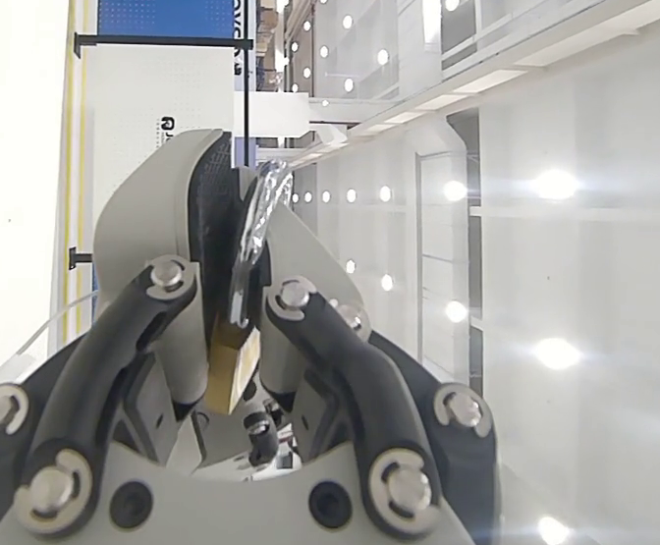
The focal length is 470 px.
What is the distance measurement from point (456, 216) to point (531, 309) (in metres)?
1.637

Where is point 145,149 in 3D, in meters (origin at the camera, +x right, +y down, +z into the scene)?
(-1.204, -0.792, 2.883)

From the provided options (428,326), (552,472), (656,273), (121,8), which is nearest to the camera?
(121,8)

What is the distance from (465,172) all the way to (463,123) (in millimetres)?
759

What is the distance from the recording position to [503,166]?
23.160 feet

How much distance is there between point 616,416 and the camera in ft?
21.373

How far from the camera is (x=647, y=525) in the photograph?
6.443 m

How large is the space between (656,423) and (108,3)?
720.1 centimetres

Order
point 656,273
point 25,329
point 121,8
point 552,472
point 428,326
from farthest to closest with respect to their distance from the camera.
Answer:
1. point 428,326
2. point 552,472
3. point 656,273
4. point 121,8
5. point 25,329

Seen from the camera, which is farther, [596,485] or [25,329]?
[596,485]

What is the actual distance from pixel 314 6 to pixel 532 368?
6320 mm

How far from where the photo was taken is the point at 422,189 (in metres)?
7.645

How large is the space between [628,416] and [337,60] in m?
6.228

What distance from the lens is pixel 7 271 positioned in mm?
427

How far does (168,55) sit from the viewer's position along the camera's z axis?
2800 mm

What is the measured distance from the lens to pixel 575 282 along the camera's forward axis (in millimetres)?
6668

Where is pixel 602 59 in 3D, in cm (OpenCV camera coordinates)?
(354.0, -273.3, 621.1)

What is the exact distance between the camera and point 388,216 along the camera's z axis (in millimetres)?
8140

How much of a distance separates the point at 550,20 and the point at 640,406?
4.834 m

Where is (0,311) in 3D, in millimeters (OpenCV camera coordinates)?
(-319, 44, 419)

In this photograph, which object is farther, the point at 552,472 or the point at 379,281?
the point at 379,281

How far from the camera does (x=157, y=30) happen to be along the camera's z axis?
9.002ft
